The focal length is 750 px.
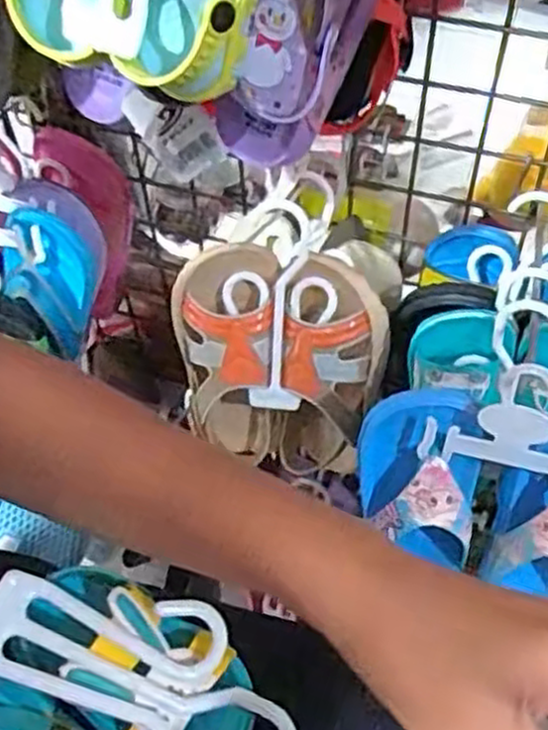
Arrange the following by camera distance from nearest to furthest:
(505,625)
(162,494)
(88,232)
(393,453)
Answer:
(505,625) < (162,494) < (393,453) < (88,232)

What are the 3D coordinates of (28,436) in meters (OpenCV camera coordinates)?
(-0.101, 0.030, 0.322)

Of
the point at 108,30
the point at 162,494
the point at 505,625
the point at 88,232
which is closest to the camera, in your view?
the point at 505,625

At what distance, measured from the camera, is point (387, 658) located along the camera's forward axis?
235 millimetres

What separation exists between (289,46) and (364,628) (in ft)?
0.979

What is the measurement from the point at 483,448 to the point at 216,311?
231mm

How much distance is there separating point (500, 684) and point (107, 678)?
0.647 feet

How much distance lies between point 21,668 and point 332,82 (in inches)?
14.23

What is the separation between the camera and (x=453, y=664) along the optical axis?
0.734 feet

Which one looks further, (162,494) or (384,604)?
(162,494)

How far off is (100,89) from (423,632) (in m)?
0.403

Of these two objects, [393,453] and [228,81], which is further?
[393,453]

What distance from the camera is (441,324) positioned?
0.512 m

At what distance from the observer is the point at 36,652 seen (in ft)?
1.121

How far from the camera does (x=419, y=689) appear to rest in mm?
226

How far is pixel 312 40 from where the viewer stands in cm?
39.5

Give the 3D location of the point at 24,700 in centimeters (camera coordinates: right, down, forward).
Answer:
(-11.5, 15.7, 36.3)

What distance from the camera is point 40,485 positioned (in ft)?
1.084

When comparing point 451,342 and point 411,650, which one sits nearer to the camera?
point 411,650

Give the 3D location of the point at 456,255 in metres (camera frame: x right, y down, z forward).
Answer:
(0.152, -0.092, 0.611)

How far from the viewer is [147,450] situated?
307 millimetres

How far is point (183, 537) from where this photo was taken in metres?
0.297

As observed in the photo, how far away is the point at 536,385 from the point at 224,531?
292 millimetres
